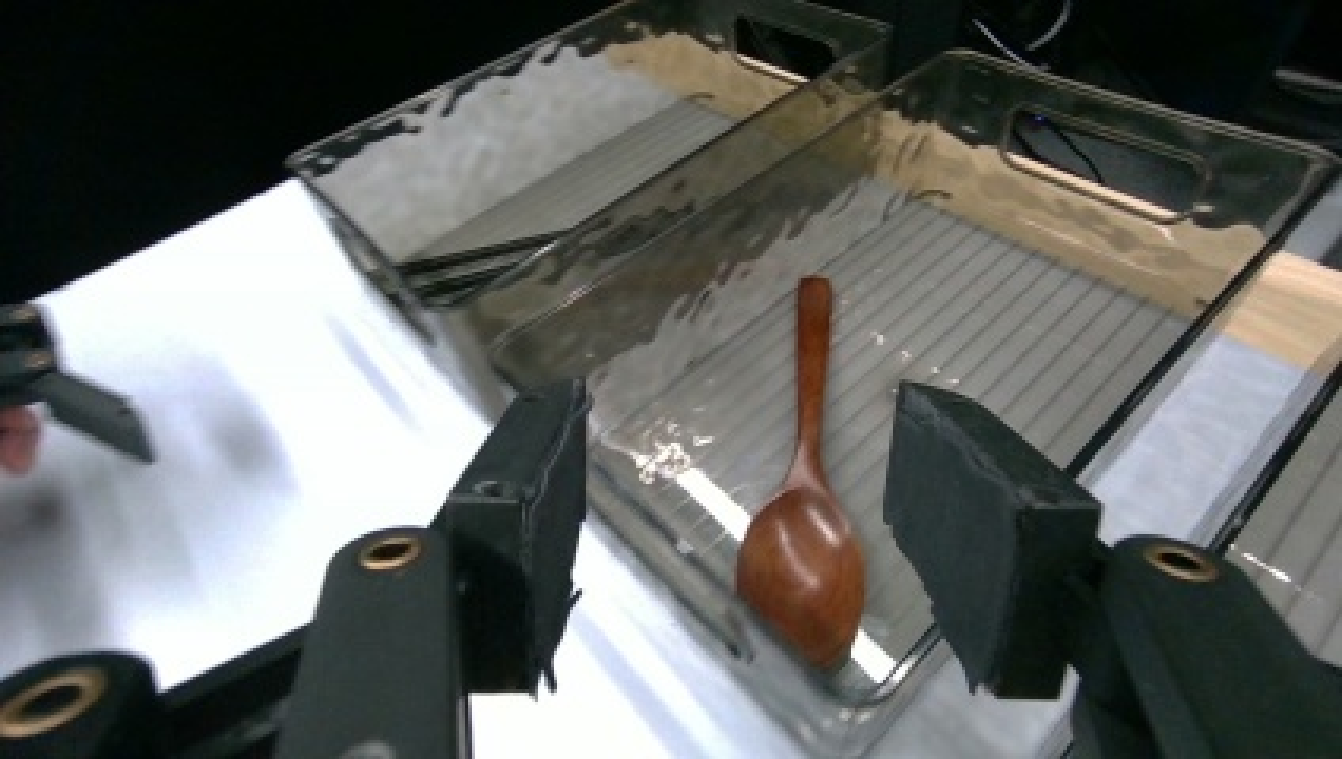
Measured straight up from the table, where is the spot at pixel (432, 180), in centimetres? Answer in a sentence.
Its height is 3.1 cm.

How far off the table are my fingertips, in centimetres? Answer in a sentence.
The drop is 14.0 cm.

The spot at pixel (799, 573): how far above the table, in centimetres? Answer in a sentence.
Its height is 2.2 cm.

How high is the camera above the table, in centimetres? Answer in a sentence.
It's 23.1 cm up.

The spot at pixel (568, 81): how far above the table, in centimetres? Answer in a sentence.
It's 4.5 cm up.

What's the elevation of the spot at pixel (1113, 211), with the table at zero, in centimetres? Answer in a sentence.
It's 2.2 cm up.

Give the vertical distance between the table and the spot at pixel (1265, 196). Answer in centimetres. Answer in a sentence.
It's 5.1 cm up.

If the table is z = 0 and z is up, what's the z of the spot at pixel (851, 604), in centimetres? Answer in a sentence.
Its height is 1.7 cm.

